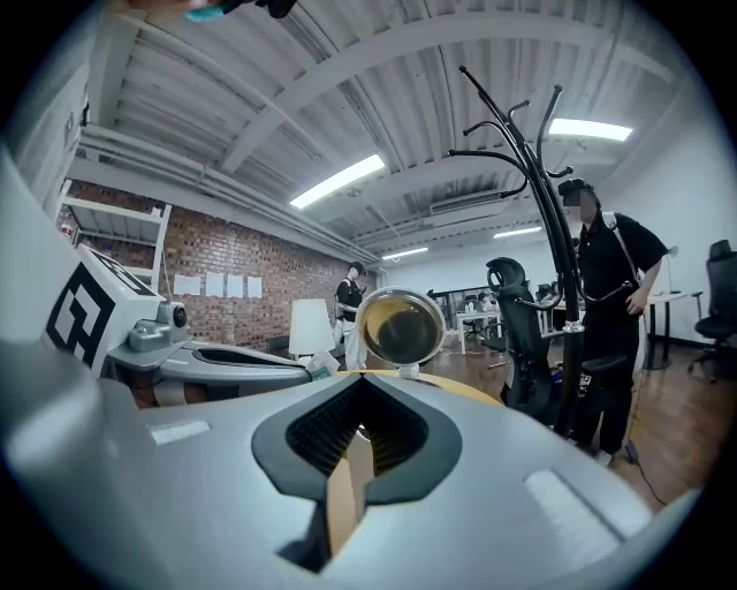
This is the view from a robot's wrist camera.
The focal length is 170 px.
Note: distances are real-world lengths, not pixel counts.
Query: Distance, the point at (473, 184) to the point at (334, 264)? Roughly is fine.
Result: about 332 centimetres
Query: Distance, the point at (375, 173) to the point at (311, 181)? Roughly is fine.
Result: about 97 centimetres
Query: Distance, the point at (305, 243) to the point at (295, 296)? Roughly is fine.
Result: about 110 centimetres
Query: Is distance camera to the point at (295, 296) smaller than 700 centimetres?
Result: yes
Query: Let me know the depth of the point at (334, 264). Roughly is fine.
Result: about 409 centimetres
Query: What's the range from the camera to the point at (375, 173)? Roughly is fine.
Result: about 230 centimetres
